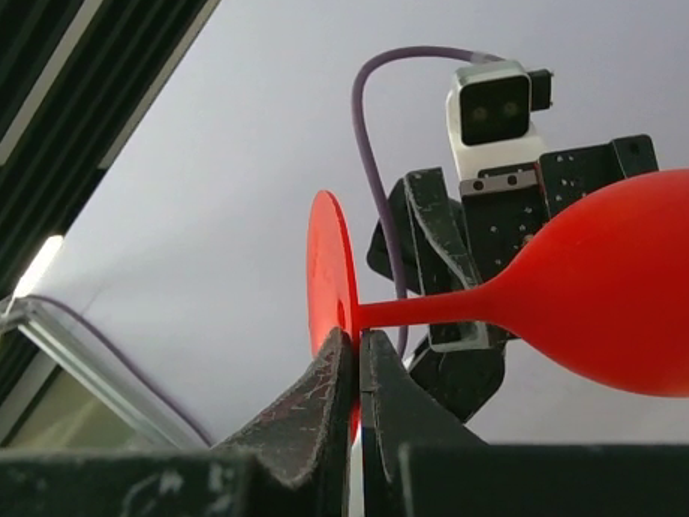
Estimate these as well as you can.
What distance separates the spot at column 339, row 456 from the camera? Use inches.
About 2.8in.
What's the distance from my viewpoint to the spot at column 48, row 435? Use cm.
I'd say 408.8cm.
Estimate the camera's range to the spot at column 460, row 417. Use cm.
I'd estimate 42.5cm.
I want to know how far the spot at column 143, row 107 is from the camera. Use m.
3.143m, roughly.
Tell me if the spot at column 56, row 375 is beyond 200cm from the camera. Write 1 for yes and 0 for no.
1
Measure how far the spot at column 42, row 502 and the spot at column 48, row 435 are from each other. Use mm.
They're about 4675mm apart.
